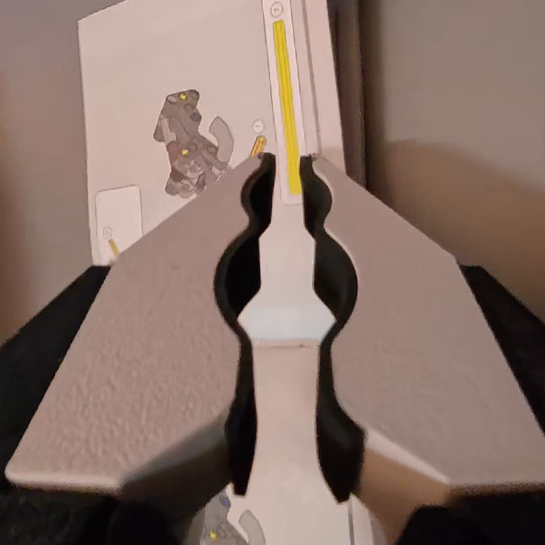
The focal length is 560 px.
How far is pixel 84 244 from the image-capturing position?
24.6 cm

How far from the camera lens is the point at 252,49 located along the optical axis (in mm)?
175

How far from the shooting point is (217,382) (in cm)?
7.8

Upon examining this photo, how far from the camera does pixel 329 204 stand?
114 mm

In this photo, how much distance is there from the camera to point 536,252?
6.24 inches
